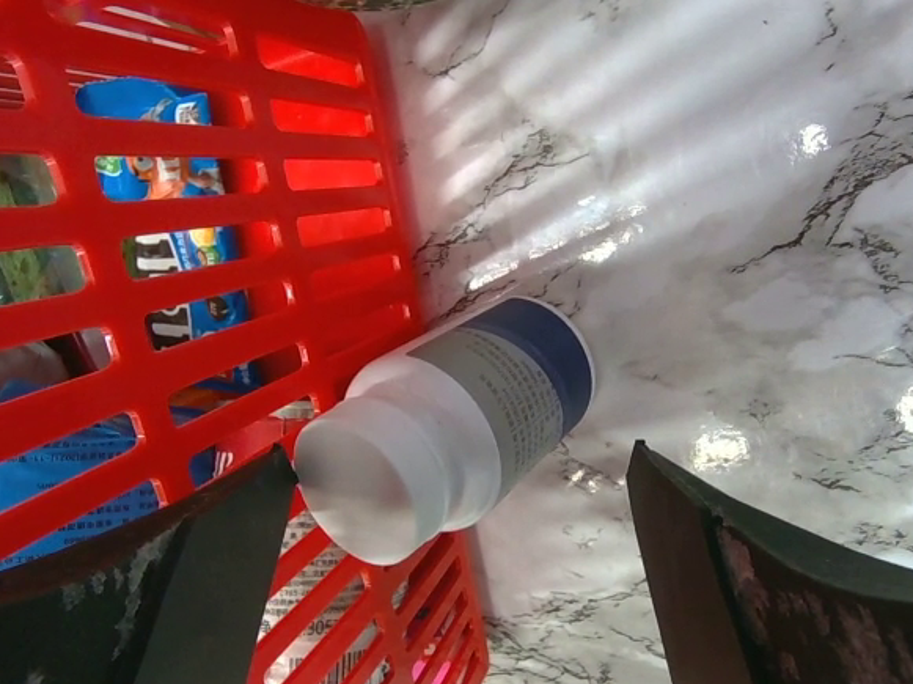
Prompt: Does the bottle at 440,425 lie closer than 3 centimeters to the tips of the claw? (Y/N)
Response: Y

